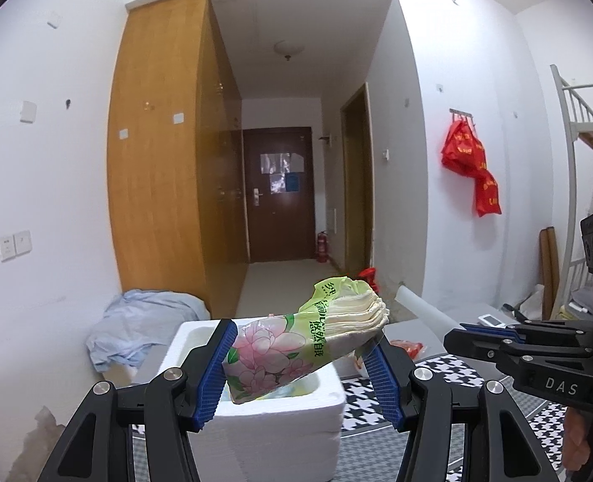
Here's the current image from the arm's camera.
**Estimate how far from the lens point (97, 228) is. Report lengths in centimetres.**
around 110.7 cm

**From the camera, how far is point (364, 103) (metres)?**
around 2.153 m

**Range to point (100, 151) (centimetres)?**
around 110.4 cm

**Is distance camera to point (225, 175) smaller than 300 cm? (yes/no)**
yes

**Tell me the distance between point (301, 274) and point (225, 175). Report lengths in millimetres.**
around 1694 mm

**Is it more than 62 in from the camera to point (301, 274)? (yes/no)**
yes

